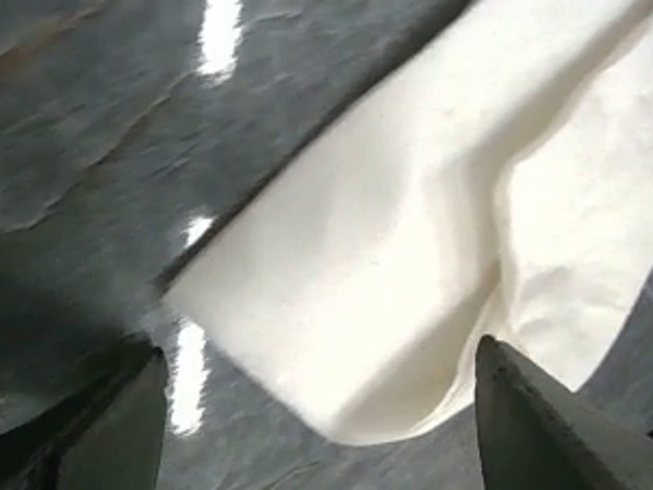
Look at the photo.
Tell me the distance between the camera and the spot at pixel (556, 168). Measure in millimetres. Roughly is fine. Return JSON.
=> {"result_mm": 201}
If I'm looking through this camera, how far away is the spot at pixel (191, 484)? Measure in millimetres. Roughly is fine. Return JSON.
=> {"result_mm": 184}
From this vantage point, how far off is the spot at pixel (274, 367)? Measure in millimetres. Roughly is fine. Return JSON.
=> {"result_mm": 175}
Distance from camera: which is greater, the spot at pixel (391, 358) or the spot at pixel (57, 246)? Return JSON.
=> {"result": "spot at pixel (391, 358)"}
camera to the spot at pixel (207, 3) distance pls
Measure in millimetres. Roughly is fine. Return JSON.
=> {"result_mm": 117}
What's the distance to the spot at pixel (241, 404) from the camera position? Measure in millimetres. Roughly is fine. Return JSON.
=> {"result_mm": 179}
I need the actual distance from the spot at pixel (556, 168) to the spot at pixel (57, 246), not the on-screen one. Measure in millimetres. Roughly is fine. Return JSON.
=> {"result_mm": 123}
